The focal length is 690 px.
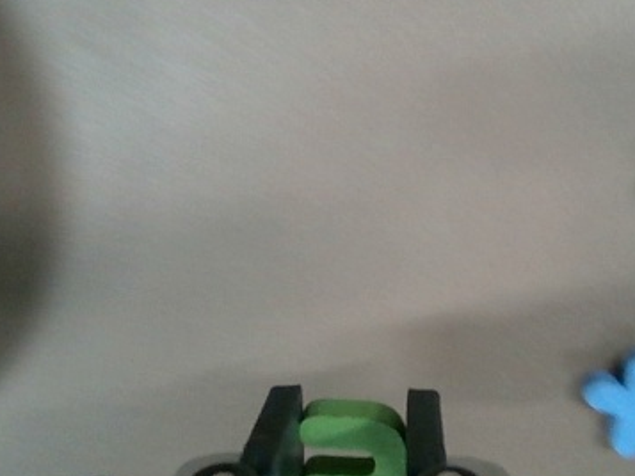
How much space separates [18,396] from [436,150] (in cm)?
15.2

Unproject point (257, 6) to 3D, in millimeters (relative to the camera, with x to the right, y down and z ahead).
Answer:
(-16, -64, 188)

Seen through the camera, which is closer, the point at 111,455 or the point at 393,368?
the point at 393,368

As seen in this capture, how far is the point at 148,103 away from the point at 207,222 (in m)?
0.04

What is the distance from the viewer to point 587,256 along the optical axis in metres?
0.19

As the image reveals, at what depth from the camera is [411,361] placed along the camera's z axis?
0.20m

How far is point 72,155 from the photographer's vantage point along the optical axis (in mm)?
207

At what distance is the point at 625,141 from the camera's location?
0.581 feet

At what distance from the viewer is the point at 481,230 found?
0.625 feet

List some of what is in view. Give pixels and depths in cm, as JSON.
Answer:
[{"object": "green letter", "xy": [386, 455], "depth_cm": 14.9}]

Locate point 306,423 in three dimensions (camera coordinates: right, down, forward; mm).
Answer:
(-2, 39, 151)

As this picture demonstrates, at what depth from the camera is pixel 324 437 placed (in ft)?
0.49

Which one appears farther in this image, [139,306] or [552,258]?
[139,306]

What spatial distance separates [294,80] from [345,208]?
39mm

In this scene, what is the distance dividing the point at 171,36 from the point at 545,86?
0.10 meters

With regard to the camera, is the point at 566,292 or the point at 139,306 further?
the point at 139,306

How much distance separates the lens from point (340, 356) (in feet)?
0.68

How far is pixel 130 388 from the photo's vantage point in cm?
22.2
